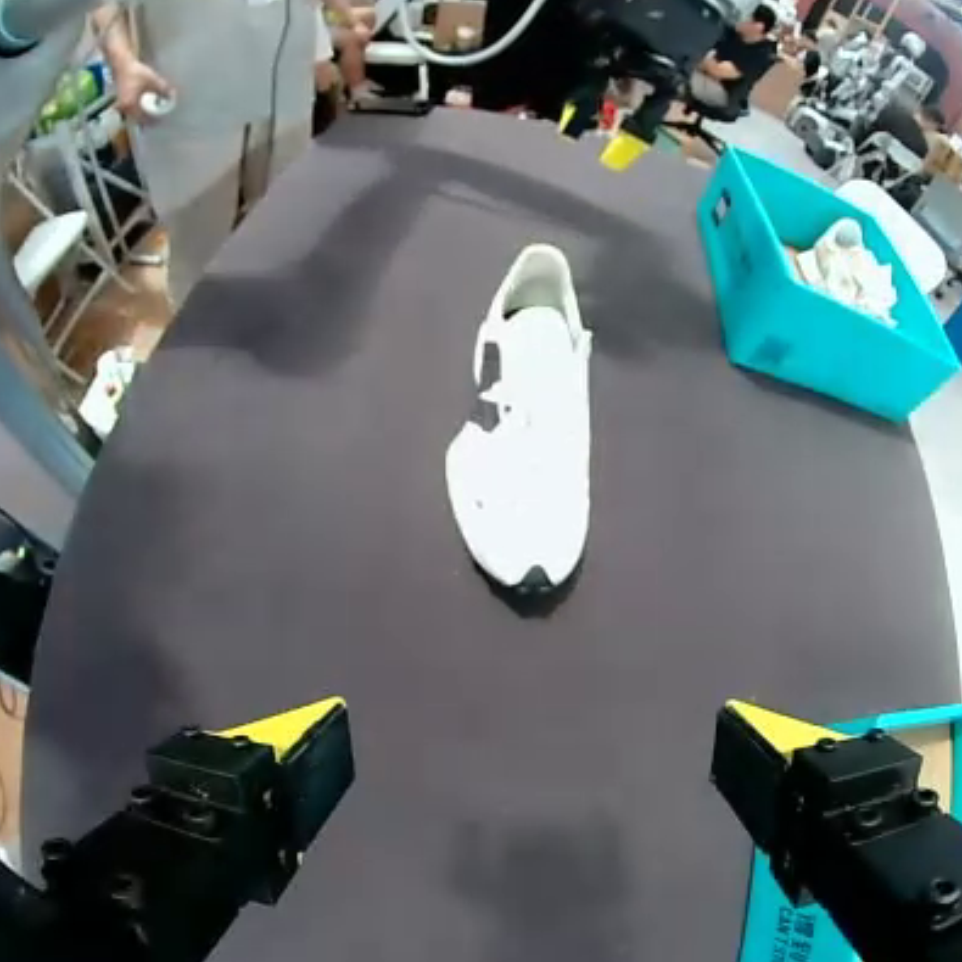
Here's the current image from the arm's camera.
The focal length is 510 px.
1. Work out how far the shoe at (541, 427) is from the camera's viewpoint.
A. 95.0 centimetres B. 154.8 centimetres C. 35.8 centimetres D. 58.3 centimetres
C
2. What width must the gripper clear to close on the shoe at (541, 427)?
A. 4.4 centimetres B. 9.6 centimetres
B
